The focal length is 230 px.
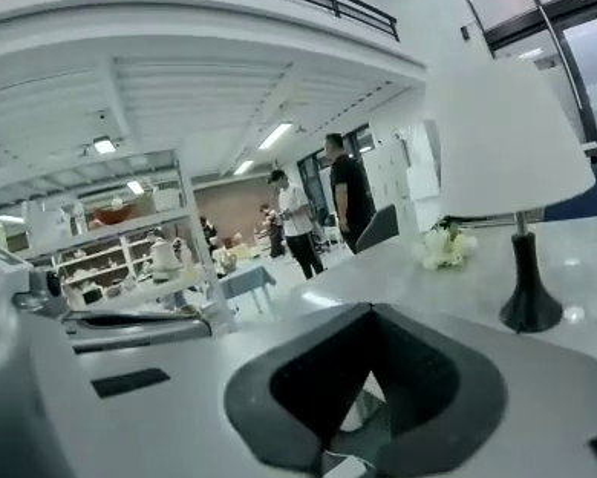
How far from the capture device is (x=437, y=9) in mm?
1957

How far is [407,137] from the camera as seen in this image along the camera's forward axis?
296.8 cm

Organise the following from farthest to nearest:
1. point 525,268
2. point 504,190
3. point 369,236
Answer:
point 369,236, point 525,268, point 504,190

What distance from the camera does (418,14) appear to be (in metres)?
2.21

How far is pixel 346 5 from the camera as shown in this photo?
2.14 meters

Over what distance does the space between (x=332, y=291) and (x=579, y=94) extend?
3588 millimetres

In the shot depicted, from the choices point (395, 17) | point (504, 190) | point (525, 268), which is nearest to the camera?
point (504, 190)

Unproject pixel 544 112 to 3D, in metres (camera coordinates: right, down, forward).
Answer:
(0.257, -0.130, 0.132)

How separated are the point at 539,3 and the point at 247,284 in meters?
4.99

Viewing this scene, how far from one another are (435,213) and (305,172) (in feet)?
11.06

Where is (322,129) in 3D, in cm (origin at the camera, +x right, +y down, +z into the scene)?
(44.2, -243.7, 485.5)

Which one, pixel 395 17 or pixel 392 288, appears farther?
pixel 395 17

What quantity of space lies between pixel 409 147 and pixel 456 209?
336.2 centimetres

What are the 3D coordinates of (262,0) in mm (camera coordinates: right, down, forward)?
(-468, -1927, 1404)

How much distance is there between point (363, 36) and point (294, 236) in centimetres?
267.3

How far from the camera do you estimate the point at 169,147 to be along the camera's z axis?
1433mm

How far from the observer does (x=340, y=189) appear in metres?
2.21

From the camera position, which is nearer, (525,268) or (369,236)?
(525,268)

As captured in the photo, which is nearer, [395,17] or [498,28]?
[498,28]

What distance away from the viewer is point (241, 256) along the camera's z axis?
463.9cm

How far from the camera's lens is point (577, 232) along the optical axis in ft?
1.06

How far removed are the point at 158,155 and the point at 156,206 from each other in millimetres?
368

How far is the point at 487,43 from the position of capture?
172.0 centimetres
